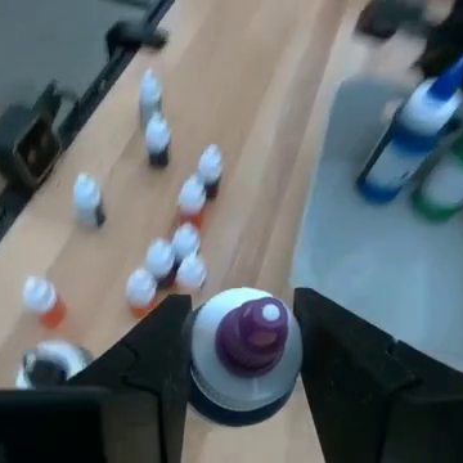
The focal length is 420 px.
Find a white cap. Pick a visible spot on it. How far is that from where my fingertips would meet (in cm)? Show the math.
Where the fingertips would meet: pixel (243, 304), depth ≈ 10.9 cm
White cap: pixel (158, 252), depth ≈ 25.6 cm
Ahead = object depth − fingertip depth = 25.6 − 10.9 = 14.7 cm
Right of the fingertips ≈ -3.8 cm
Down from the fingertips ≈ -0.7 cm
Total distance = √(ahead² + right² + down²) = √(14.7² + (-3.8)² + (-0.7)²) = 15.2 cm
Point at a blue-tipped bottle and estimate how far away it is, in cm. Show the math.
Location: (427, 109)
Edge pixels: (395, 114), (438, 140)
Size in the image = √((438 − 395)² + (140 − 114)²) = 50 px
Actual size ≈ 3.1 cm
Distance from the camera = focal length × actual size / size in the image = 420 × 3.1 / 50 = 26.0 cm
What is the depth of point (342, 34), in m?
0.452
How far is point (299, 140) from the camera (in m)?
0.367
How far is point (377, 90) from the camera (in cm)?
29.3
